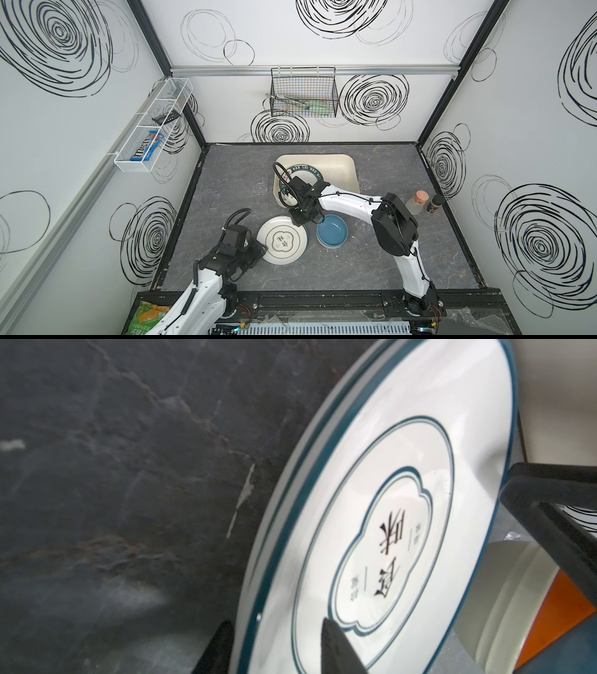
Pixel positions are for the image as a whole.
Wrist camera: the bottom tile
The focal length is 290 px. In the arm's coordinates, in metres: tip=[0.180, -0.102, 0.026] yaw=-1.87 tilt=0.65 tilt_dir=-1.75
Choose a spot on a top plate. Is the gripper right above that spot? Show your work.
Top plate: pixel (384, 492)
Going straight down, the gripper lands at: (275, 631)
Error right in the image ≈ 0.067 m
Error up in the image ≈ 0.025 m
Image right, in the arm's axes = (cos(yaw), sin(yaw)) = (cos(-1.87), sin(-1.87)) = (-0.295, -0.956)
Image up, in the arm's axes = (-sin(yaw), cos(yaw)) = (0.956, -0.295)
Move = error right * image right + error up * image up = 0.067 * (-0.295, -0.956) + 0.025 * (0.956, -0.295) = (0.004, -0.071) m
New position = tip + move = (0.180, -0.102) + (0.004, -0.071) = (0.184, -0.173) m
Distance to move = sqrt(0.004^2 + (-0.071)^2) = 0.071 m
Lined up (within 0.02 m)? 0.071 >= 0.02, so no
